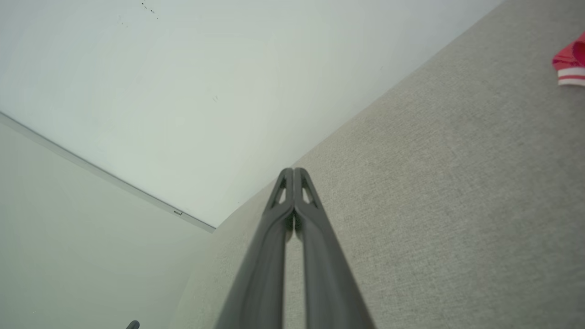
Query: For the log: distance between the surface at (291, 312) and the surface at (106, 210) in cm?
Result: 101.2 cm.
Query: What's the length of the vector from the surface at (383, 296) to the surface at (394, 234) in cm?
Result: 5.7 cm.
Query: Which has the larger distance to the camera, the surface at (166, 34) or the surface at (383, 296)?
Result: The surface at (166, 34).
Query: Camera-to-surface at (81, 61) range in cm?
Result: 64.1 cm.
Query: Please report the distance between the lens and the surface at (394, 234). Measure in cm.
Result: 22.0 cm.
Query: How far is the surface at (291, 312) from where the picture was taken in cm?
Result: 26.1 cm.
